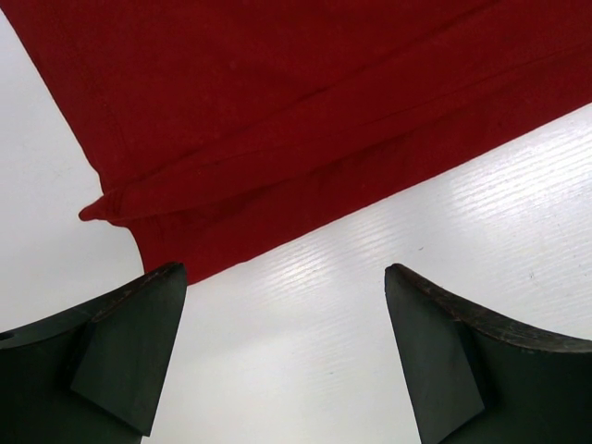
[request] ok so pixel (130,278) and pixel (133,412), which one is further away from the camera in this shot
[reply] pixel (130,278)
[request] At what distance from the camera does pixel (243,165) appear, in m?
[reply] 0.240 m
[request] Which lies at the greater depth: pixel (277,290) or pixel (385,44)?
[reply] pixel (277,290)
